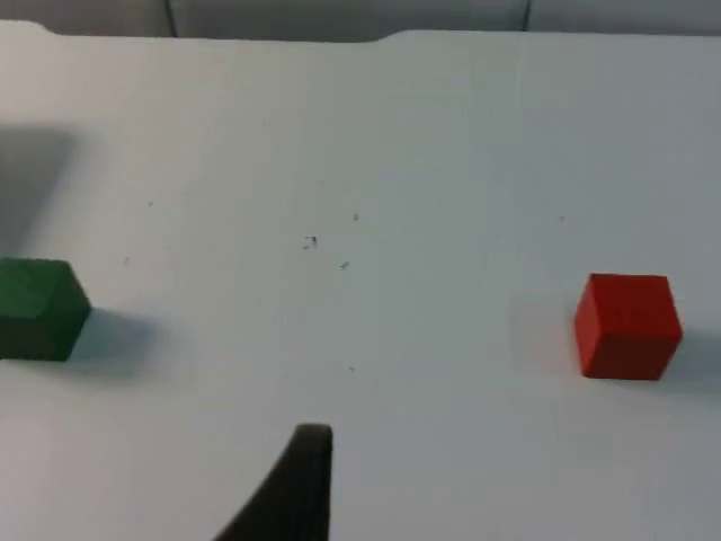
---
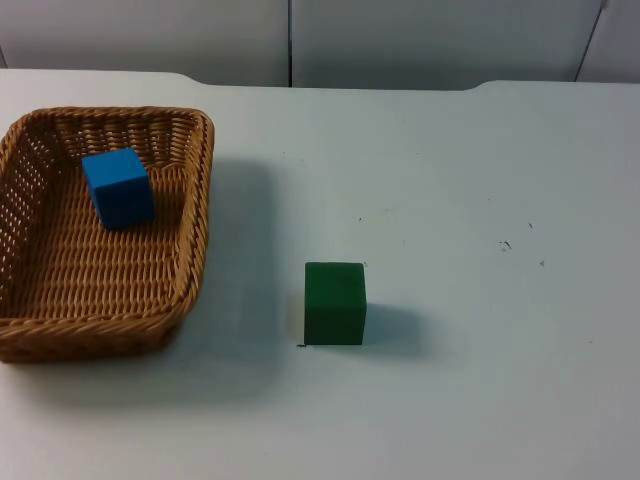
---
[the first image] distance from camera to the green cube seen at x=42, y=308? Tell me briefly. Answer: Estimated at 44.0 centimetres.
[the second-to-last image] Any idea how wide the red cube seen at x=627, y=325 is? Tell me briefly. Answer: I'd put it at 7.1 centimetres.
